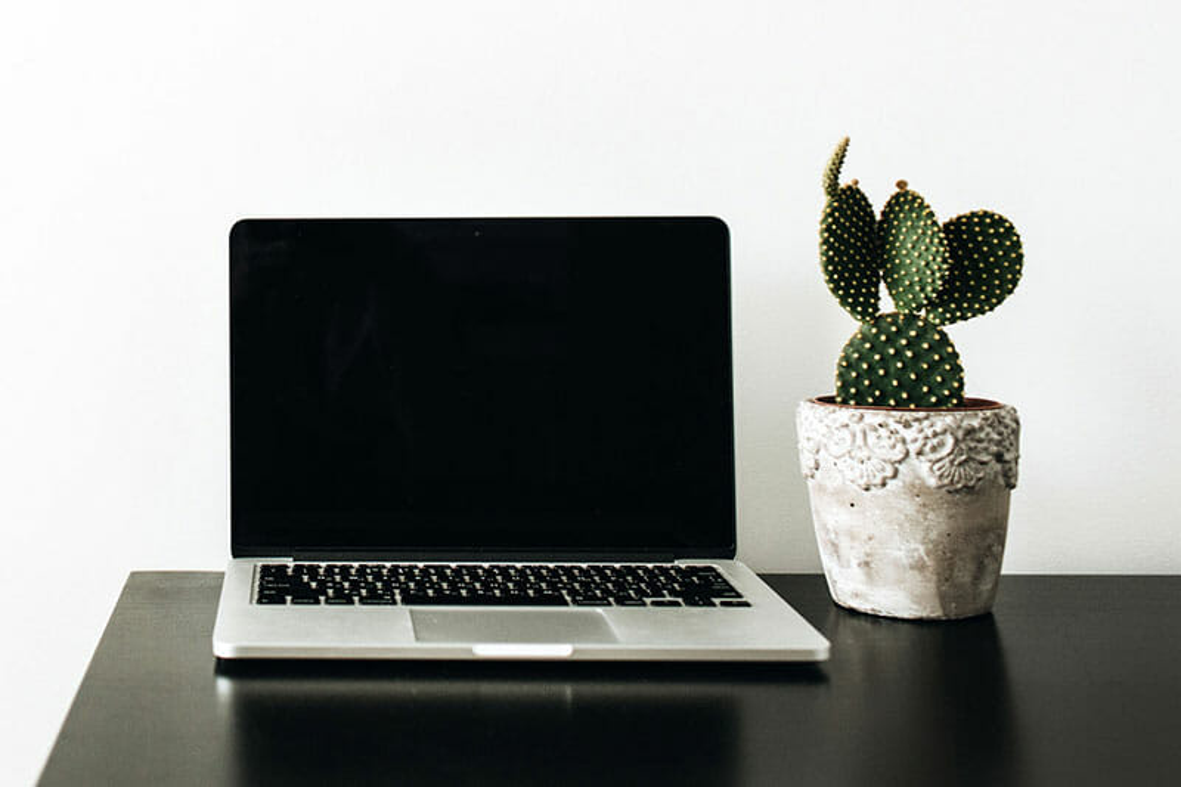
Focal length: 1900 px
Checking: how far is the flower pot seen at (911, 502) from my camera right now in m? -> 1.052m.
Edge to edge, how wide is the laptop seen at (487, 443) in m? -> 0.305m.
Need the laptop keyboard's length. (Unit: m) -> 0.274m.
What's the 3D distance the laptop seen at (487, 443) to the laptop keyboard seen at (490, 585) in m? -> 0.108m.
